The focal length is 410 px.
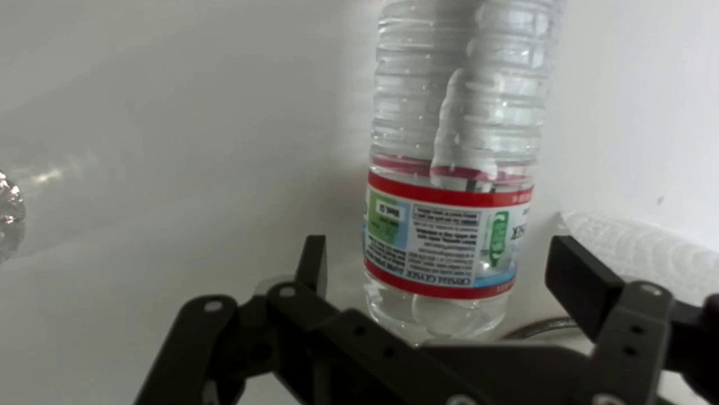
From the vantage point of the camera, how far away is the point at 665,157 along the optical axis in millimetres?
201

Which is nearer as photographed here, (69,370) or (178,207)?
(178,207)

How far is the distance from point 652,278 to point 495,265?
117 mm

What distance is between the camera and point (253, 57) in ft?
0.614

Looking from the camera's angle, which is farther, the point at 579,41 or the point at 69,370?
the point at 69,370

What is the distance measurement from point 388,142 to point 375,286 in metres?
0.056

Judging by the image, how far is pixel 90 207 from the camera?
207 millimetres

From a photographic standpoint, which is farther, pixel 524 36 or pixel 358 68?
pixel 358 68

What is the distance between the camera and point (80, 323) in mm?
224

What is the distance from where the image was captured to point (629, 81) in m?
0.191

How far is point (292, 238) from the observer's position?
0.210 m

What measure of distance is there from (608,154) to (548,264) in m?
0.078

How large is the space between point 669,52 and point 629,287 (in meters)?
0.132

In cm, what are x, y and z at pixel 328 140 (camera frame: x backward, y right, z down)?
(-19.6, -1.6, -3.1)

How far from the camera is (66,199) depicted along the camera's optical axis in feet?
0.675

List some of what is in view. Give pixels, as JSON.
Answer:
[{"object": "water bottle", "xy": [449, 242]}]

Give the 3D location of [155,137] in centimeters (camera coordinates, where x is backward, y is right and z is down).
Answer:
(-19.7, -9.9, -3.3)

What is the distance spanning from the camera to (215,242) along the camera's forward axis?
0.691 feet
